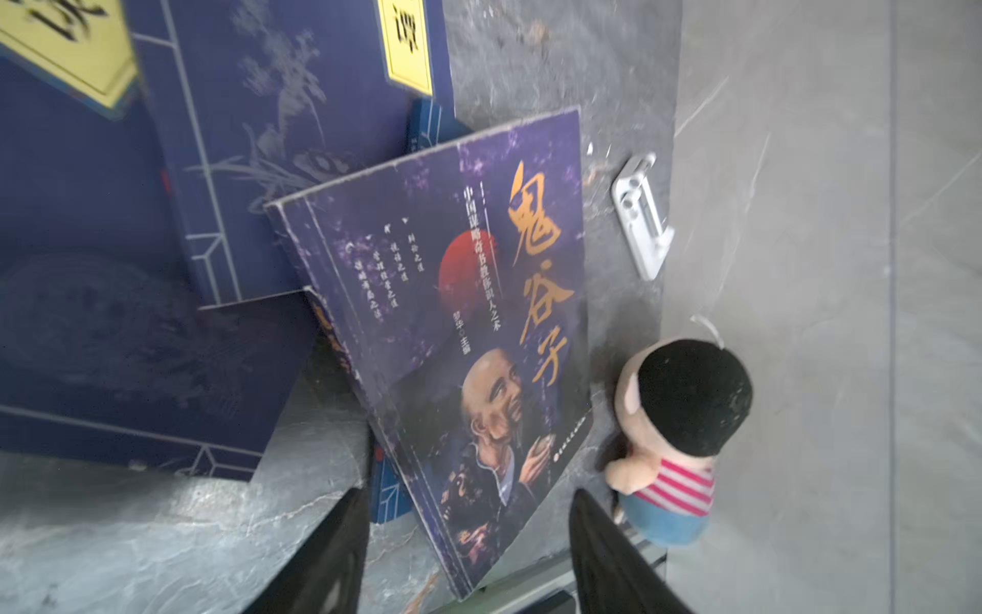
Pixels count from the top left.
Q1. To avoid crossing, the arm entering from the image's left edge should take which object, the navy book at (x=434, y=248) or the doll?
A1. The navy book.

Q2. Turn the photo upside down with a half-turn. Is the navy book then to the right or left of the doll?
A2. Right.

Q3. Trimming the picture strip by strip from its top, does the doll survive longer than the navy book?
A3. Yes.

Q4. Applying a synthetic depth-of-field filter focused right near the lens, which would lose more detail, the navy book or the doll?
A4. The doll.

